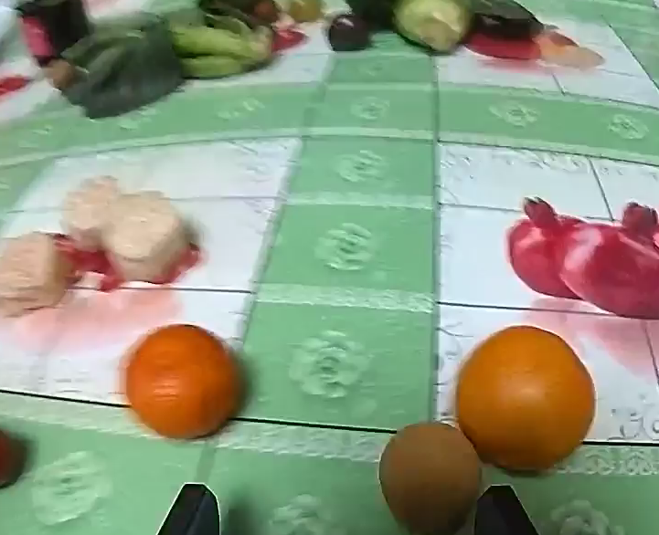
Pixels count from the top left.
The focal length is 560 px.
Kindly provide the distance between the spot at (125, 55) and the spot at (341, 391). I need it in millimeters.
251 millimeters.

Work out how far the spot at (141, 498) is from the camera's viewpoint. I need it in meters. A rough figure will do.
0.13 meters.

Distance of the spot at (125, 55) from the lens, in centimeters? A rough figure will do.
30 centimeters.

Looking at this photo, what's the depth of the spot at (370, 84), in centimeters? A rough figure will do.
29 centimeters.

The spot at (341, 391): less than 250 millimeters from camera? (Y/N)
Y.

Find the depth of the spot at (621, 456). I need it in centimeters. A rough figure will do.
13 centimeters.

